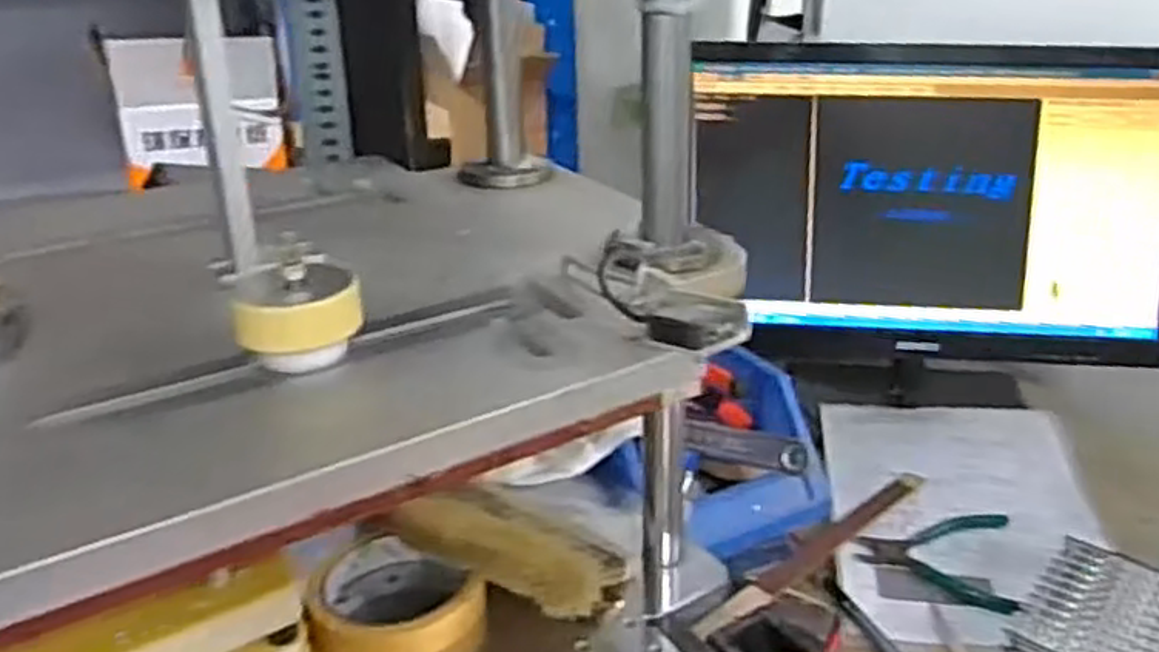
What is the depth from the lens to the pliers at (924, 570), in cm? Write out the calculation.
Edge pixels: (859, 539), (1018, 612)
Actual size across the view ~ 13.1 cm
Size in pixels = sqrt((1018 - 859)**2 + (612 - 539)**2) = 175 px
Focal length ~ 970 px
Distance = focal length * actual size / size in pixels = 970 * 13.1 / 175 = 72.6 cm
